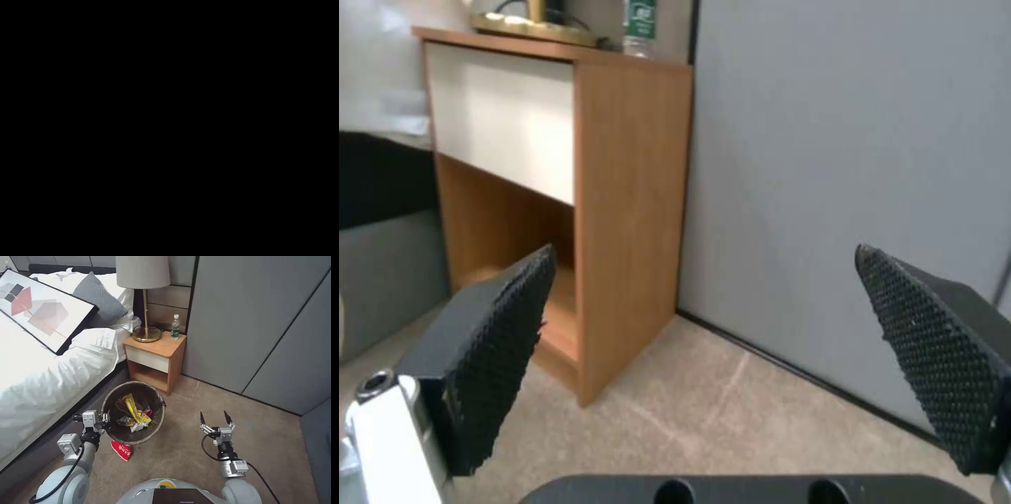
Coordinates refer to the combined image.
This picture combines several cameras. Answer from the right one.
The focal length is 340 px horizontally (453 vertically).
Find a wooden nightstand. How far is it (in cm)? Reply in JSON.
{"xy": [620, 174], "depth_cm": 58.0}
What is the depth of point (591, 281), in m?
0.562
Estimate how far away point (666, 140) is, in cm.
67.9
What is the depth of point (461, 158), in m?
0.640
